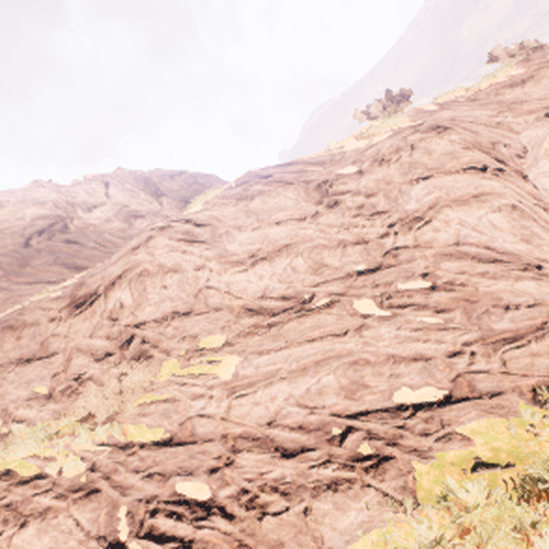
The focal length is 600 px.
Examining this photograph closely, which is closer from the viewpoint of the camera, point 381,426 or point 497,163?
point 381,426

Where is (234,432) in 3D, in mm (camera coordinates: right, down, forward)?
(-458, 1815, 6586)

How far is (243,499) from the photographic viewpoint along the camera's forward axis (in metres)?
5.63

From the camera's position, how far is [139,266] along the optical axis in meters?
11.2

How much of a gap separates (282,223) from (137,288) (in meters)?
2.88

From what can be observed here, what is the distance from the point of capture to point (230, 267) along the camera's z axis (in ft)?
34.5

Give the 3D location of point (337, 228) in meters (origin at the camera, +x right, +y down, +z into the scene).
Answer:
(1.08, -0.71, 10.61)

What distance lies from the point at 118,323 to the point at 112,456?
392 centimetres

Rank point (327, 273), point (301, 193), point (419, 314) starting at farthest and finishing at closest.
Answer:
point (301, 193) → point (327, 273) → point (419, 314)

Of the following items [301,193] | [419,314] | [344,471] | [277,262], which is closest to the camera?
[344,471]

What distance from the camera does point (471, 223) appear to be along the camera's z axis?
9.46 metres

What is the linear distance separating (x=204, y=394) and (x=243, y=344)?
130cm

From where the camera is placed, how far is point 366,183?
36.9 feet

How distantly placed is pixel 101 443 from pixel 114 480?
29.9 inches

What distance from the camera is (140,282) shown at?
35.6 ft

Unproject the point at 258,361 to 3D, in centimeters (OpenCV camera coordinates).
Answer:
(-21, 118, 780)

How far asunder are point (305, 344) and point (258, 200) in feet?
15.3

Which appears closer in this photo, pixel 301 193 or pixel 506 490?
pixel 506 490

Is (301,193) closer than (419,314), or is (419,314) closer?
(419,314)

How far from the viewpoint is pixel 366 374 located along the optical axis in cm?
689

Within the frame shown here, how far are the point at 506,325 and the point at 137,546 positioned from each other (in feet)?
15.7

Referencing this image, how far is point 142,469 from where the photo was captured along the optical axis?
20.9ft

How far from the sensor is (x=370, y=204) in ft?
35.2
